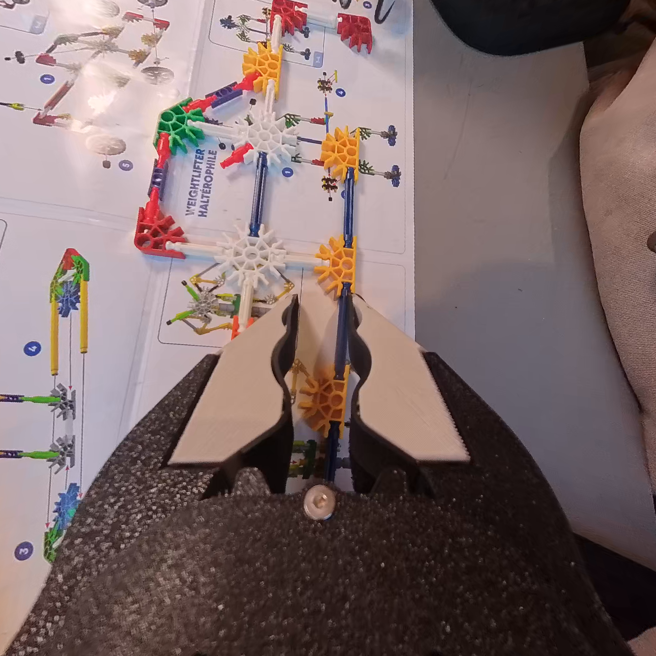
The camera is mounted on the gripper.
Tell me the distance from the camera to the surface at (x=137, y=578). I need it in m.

0.043 metres.

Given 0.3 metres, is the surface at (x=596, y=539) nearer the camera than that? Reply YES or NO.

YES.

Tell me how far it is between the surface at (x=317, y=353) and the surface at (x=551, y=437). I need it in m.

0.148 metres.

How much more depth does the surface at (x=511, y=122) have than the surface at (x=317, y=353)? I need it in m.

0.054 metres.

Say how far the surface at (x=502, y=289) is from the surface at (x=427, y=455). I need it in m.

0.155 metres.

